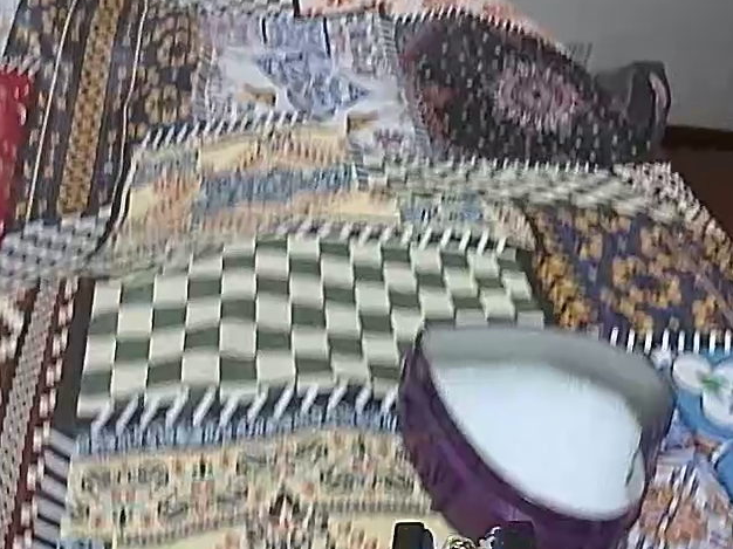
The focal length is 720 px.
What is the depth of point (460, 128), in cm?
65.2
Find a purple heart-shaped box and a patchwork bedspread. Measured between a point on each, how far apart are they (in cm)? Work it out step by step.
Purple heart-shaped box: at (521, 426), depth: about 24.8 cm
Patchwork bedspread: at (66, 452), depth: about 22.7 cm
Difference across the image: about 16.2 cm
Depth difference = 24.8 - 22.7 = 2.1 cm
Straight-line distance = sqrt(difference across the image^2 + depth difference^2) = sqrt(16.2^2 + 2.1^2) = 16.3 cm
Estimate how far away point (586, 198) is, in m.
0.447
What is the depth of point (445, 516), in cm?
23.4
